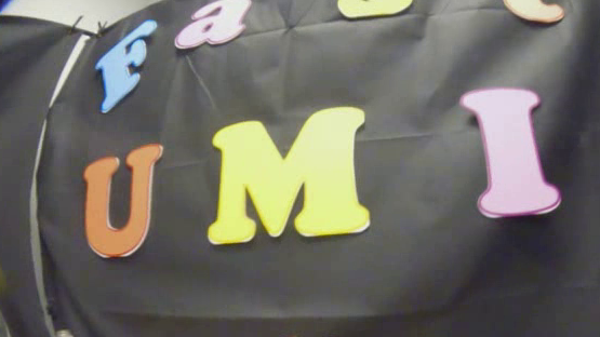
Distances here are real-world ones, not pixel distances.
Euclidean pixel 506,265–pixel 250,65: 31.3 in
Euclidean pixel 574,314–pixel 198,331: 32.3 in
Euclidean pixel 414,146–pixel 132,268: 29.4 in
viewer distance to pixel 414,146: 26.6 in
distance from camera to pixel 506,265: 21.4 in
